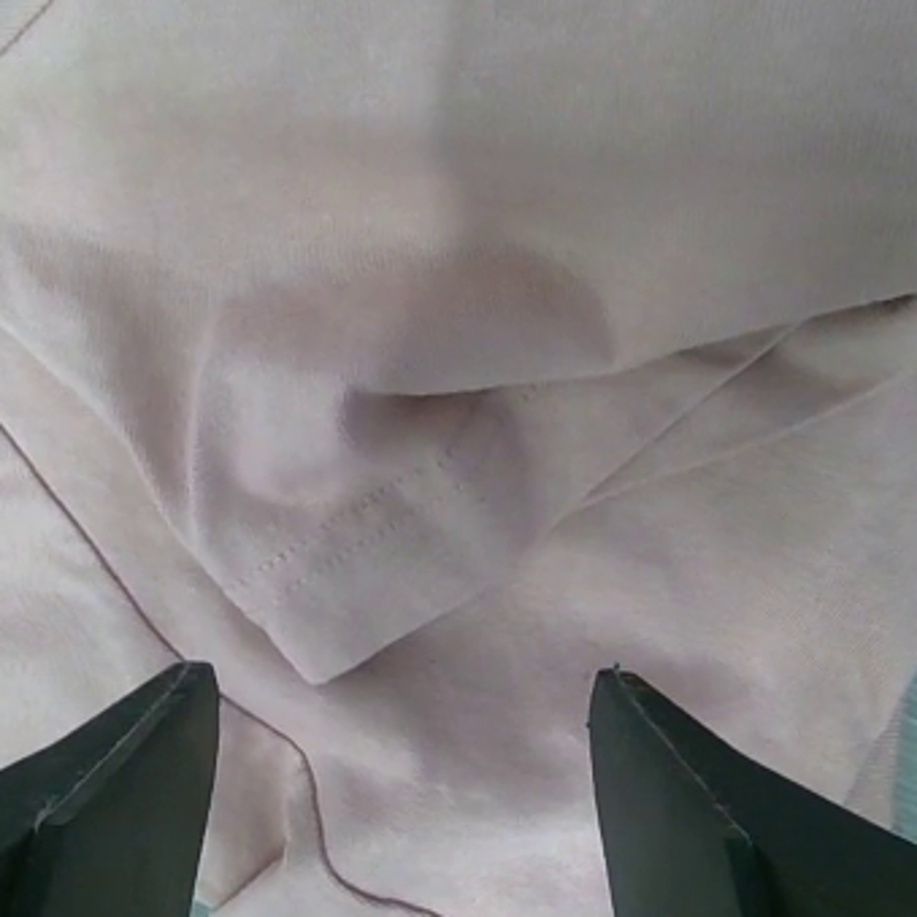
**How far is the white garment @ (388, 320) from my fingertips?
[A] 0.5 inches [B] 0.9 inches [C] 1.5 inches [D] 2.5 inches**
D

